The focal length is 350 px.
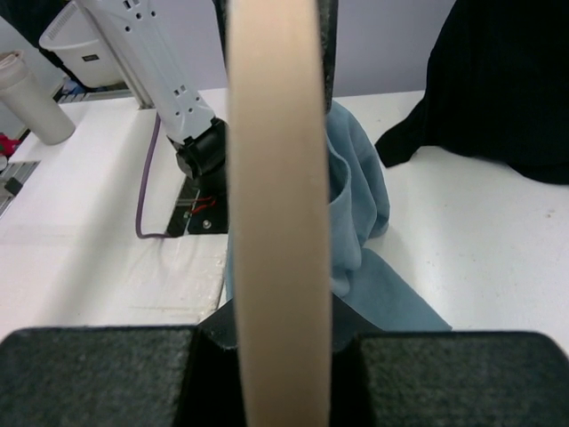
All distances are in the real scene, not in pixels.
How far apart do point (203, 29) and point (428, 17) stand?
43.3 centimetres

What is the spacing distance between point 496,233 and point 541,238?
0.181 feet

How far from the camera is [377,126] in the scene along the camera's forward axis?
64.9 cm

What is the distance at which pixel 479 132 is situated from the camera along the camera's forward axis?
53.3 centimetres

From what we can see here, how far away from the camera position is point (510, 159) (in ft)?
1.73

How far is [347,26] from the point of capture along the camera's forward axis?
0.66 metres

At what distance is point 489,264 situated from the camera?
0.46 meters

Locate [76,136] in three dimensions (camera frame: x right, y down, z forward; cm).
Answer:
(-50.6, -19.3, 81.2)

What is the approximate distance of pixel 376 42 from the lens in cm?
67.0

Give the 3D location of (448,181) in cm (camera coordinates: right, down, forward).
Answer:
(24.8, -5.9, 54.9)

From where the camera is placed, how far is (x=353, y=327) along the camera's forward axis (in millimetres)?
81

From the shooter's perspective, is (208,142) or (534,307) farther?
(208,142)

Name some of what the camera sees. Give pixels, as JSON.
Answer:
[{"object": "hanger", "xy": [276, 178]}]

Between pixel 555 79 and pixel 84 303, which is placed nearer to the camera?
pixel 555 79

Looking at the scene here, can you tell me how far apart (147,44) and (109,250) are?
351mm

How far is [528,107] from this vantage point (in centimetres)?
48.1

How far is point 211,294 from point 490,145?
47.9 cm

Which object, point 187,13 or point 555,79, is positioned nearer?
point 555,79
